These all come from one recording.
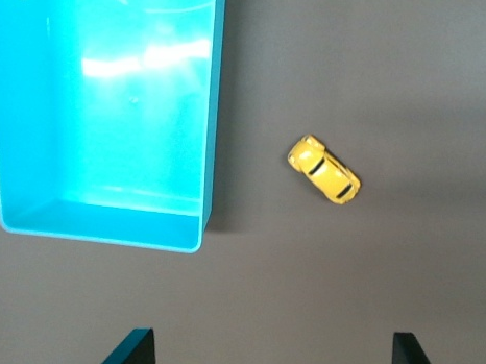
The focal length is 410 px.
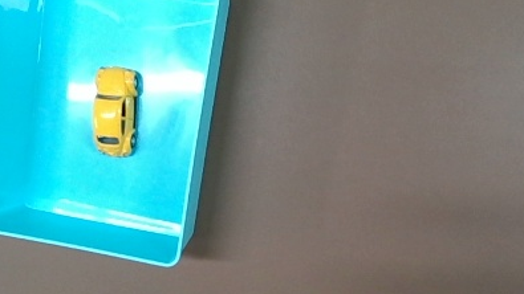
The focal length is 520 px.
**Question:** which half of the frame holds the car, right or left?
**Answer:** left

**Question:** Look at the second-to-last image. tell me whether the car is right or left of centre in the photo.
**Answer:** right

